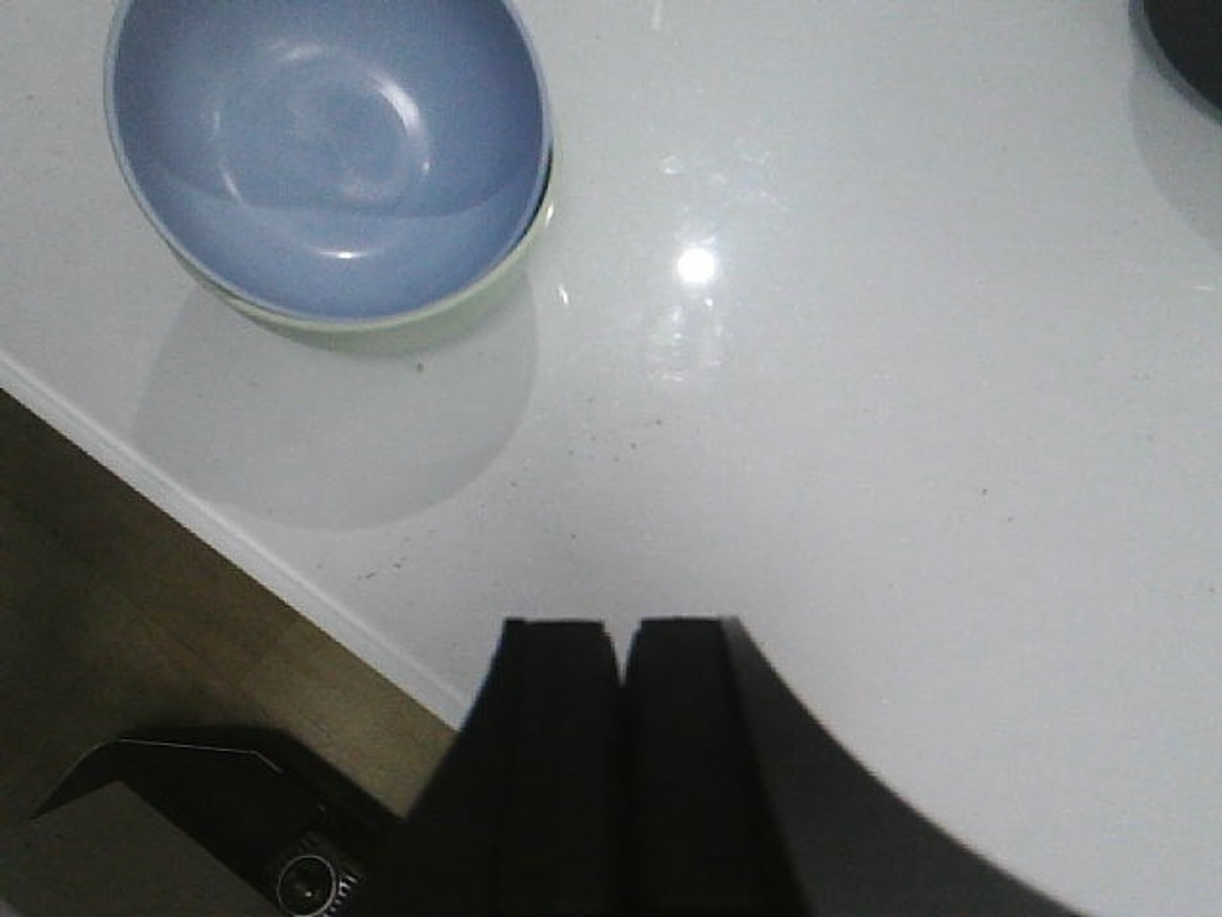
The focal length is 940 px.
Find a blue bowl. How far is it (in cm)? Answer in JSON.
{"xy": [337, 157], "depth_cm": 35.2}
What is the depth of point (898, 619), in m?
0.321
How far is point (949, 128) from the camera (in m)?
0.398
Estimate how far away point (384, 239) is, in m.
0.353
